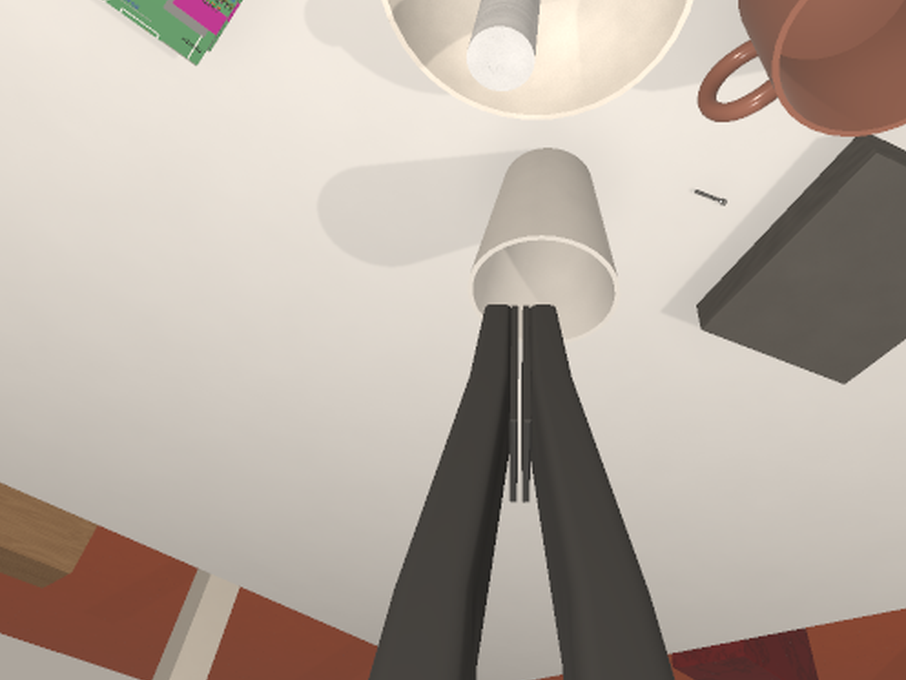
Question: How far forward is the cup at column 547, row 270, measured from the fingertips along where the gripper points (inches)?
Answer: About 9.8 inches.

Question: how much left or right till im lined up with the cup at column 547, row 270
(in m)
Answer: Right: 0.022 metres.

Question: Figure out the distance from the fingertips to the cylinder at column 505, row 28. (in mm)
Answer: About 190 millimetres.

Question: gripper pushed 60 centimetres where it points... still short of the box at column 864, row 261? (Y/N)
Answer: N.

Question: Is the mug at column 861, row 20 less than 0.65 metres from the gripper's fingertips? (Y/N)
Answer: Y.

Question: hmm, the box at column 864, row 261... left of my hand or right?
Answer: Right.

